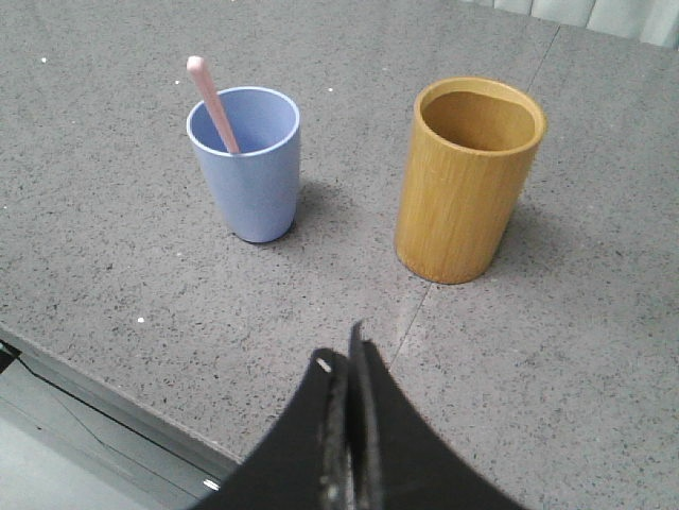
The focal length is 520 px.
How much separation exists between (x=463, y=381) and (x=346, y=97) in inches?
13.21

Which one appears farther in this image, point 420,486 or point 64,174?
point 64,174

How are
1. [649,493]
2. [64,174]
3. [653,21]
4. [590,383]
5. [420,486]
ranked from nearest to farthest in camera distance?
1. [420,486]
2. [649,493]
3. [590,383]
4. [64,174]
5. [653,21]

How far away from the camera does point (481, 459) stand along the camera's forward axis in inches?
12.63

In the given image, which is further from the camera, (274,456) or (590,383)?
(590,383)

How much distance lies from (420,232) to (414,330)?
71 millimetres

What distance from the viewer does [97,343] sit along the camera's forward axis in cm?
37.1

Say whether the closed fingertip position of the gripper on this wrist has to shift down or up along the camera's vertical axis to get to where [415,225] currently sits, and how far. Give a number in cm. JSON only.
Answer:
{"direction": "up", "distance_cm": 4.4}

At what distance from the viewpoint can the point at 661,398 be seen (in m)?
0.346

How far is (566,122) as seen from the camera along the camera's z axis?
0.537m

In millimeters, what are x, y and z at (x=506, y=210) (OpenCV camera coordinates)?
(116, -22, 355)

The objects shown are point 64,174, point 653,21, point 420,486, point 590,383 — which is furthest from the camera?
point 653,21

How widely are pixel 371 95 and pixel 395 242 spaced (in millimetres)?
215

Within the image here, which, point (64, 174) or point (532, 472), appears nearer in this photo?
point (532, 472)

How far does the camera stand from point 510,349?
369 millimetres

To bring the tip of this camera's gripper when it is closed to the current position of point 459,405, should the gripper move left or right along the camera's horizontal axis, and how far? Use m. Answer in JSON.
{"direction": "right", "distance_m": 0.078}

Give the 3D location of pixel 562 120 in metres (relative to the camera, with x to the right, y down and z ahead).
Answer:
(0.232, -0.125, 0.538)

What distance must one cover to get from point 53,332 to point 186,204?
14.6cm

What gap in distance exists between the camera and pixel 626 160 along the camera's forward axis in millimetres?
499

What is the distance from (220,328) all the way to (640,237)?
1.141ft

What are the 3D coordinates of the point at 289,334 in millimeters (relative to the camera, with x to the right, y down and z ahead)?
(-34, 66, 376)

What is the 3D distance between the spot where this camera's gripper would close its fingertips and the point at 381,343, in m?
0.259

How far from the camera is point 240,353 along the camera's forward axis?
1.202ft

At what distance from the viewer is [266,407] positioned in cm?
34.1

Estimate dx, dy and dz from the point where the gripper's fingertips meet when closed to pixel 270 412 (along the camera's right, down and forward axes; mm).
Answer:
(-46, 78, 222)

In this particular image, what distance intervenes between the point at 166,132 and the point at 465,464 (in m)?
0.510

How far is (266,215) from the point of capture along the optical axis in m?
0.395
